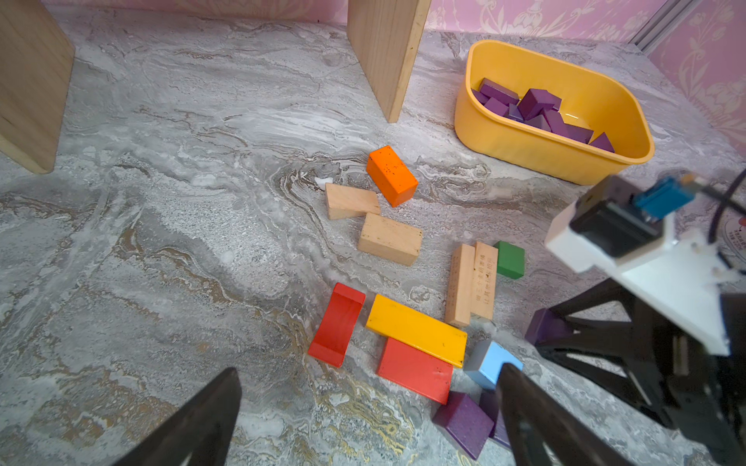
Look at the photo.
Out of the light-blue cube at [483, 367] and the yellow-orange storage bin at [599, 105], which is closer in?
The nearer one is the light-blue cube.
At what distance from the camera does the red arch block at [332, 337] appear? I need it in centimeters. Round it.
Estimated at 22 centimeters.
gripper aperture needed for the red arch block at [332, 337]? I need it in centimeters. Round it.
3 centimeters
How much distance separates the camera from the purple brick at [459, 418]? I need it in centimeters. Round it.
Around 20 centimeters.
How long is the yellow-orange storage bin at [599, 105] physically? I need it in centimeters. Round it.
Around 25 centimeters, longest side.
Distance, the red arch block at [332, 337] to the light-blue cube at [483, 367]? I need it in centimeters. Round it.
13 centimeters or so.
